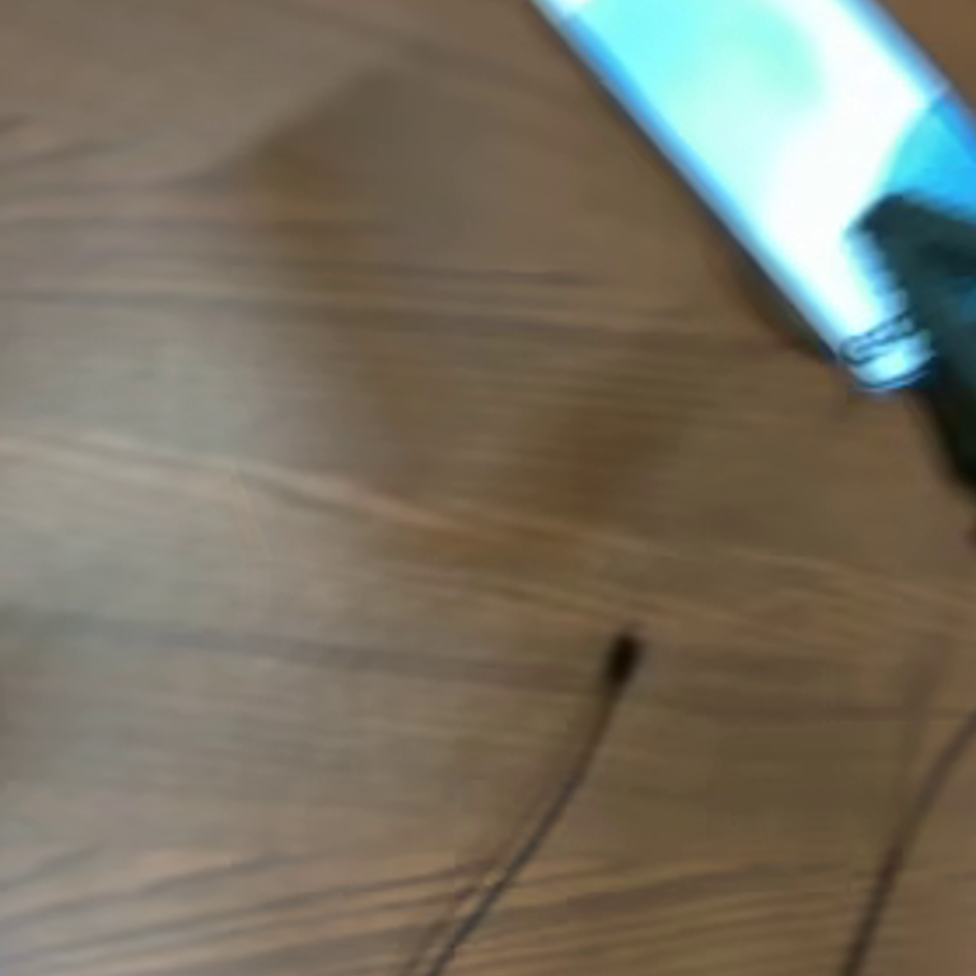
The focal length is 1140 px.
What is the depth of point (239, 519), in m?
0.48
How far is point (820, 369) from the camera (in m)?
0.62
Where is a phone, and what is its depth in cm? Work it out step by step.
Location: (778, 89)
Endpoints: (703, 198), (896, 31)
Size in pixels = √((896 − 703)² + (198 − 31)²) = 255 px
Physical size ≈ 7.4 cm
Depth = focal length × physical size / size in pixels = 1140 × 7.4 / 255 = 33.1 cm
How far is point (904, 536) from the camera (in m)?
0.65
